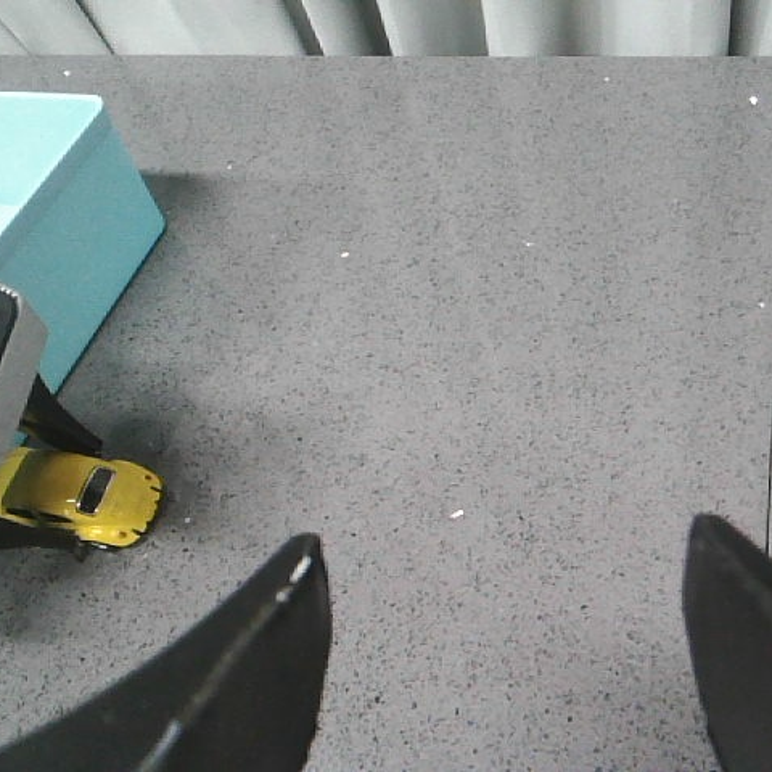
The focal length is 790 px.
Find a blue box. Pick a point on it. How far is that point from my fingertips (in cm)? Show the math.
Where the fingertips would meet: pixel (518, 584), depth: about 11.7 cm
Blue box: pixel (76, 221), depth: about 48.5 cm
Ahead = object depth - fingertip depth = 48.5 - 11.7 = 36.8 cm
Right of the fingertips: about -25.9 cm
Down from the fingertips: about -12.1 cm
Total distance = sqrt(ahead^2 + right^2 + down^2) = sqrt(36.8^2 + (-25.9)^2 + (-12.1)^2) = 46.6 cm
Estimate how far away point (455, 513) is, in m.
0.41
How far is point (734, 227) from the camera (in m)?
0.49
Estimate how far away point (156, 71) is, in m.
0.69
